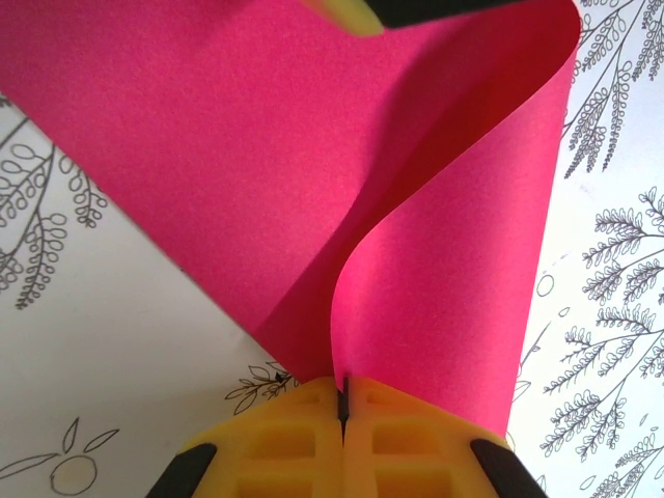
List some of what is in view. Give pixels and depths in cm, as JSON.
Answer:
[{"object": "paper", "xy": [312, 156], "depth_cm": 8.4}]

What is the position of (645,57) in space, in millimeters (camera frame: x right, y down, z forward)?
(85, -53, 110)

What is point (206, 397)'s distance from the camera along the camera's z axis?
0.279ft

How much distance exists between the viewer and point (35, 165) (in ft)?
0.22

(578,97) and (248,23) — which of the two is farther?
(578,97)

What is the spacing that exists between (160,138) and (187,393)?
5.1 centimetres

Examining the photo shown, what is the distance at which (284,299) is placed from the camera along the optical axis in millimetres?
86

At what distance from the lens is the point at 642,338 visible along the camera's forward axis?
0.13 m

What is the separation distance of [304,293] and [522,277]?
0.06 metres

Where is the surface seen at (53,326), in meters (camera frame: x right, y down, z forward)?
(-0.052, 0.014, 0.073)

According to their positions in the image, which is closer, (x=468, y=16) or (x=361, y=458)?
(x=361, y=458)

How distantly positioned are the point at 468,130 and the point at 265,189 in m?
0.05

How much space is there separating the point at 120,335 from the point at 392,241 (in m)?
0.06

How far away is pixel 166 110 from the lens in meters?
0.07

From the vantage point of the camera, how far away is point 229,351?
8.5 centimetres

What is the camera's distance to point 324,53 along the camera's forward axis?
8.2 cm

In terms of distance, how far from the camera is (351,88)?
3.33 inches

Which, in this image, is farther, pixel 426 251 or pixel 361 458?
pixel 426 251
